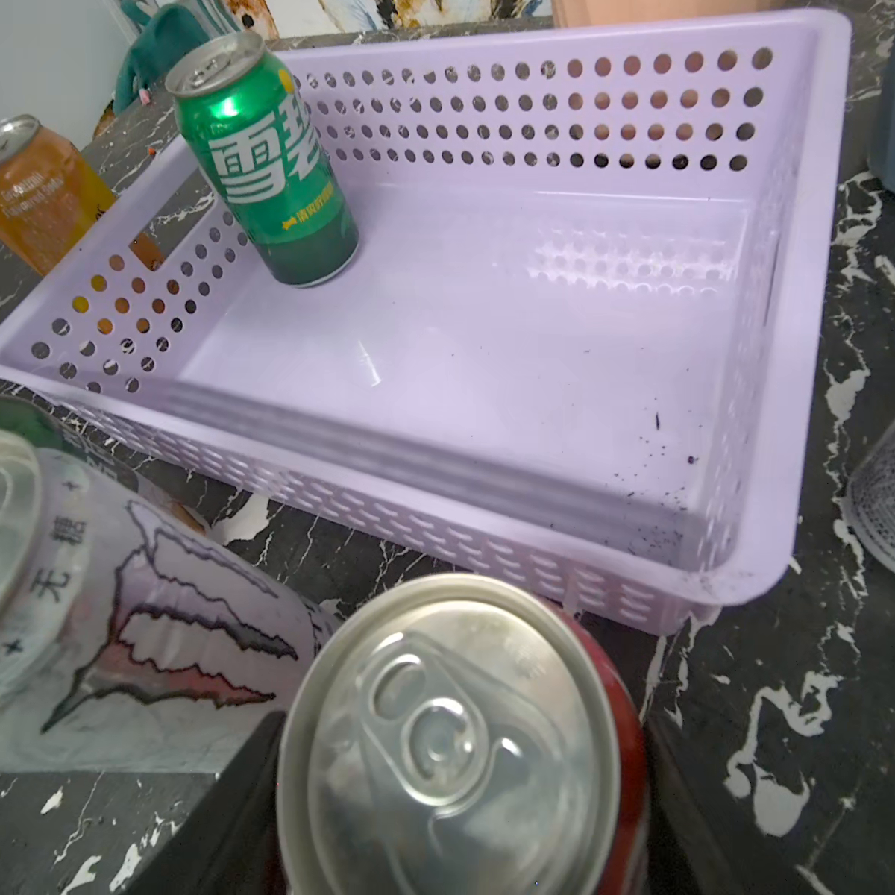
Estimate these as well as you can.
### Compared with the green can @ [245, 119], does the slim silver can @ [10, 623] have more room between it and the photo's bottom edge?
no

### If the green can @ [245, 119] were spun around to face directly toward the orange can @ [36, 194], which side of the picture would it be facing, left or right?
left

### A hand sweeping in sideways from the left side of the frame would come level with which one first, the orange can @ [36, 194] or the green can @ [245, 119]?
the orange can

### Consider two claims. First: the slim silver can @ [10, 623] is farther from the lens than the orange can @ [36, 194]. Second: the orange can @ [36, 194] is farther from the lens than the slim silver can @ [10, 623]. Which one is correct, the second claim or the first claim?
the second claim

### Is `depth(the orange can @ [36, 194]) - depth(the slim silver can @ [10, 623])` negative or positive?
positive

